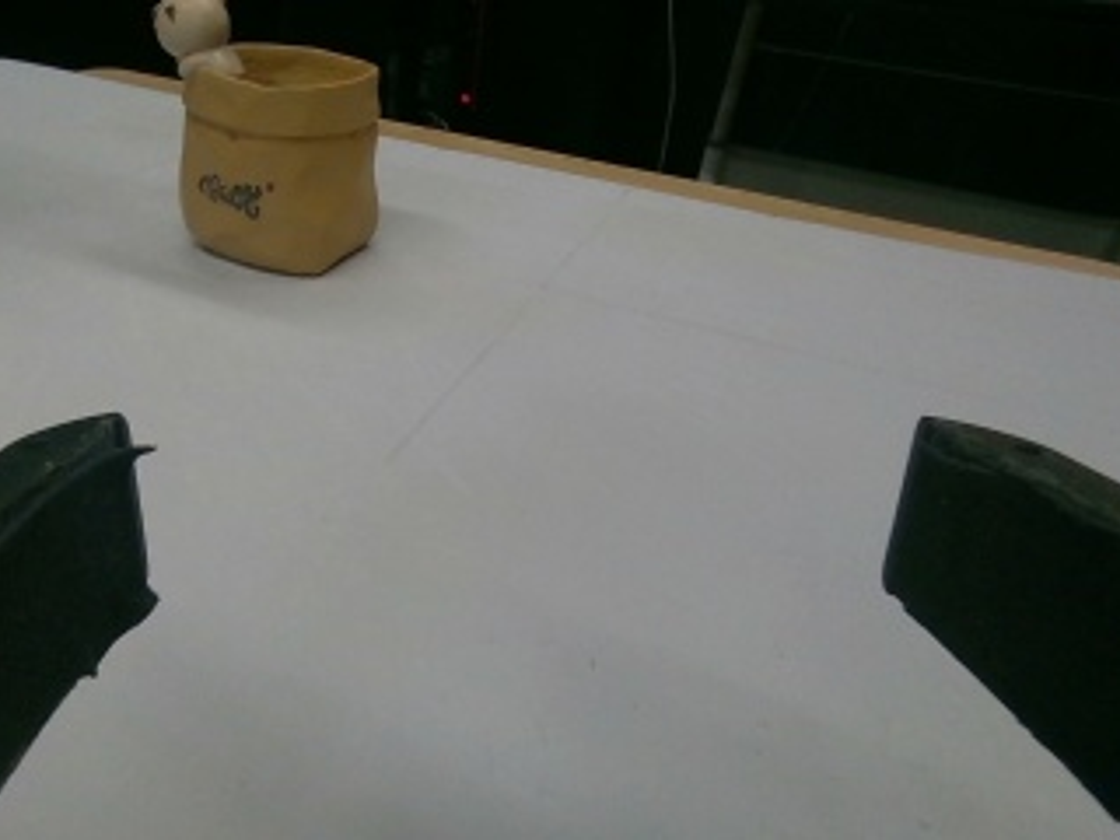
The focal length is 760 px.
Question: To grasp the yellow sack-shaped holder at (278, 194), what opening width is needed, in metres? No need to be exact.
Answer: 0.08 metres wide.

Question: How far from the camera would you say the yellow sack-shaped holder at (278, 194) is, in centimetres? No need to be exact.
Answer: 30 centimetres, roughly.

